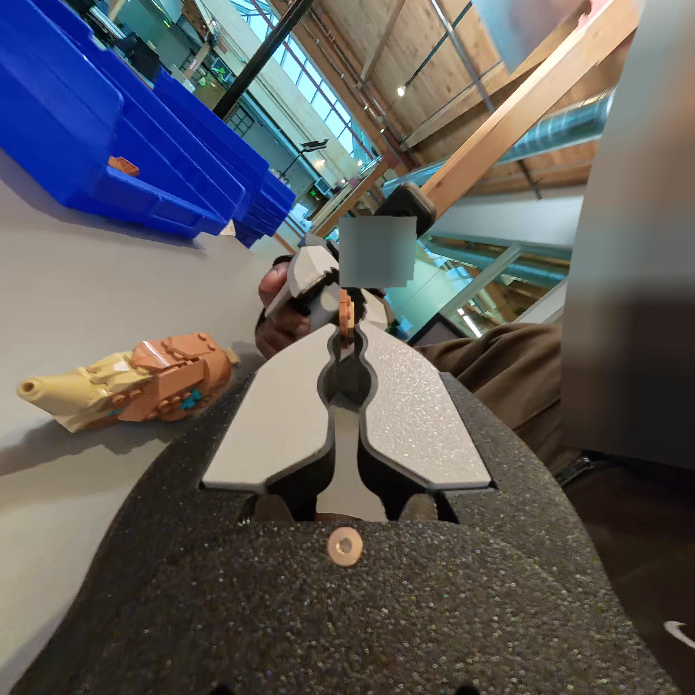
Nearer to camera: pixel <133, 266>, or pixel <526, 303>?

pixel <133, 266>

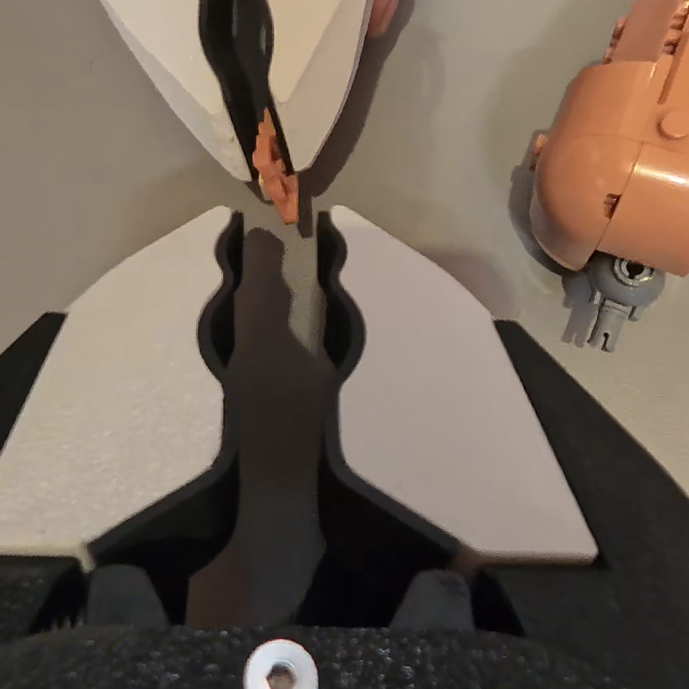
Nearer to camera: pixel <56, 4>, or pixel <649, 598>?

pixel <649, 598>

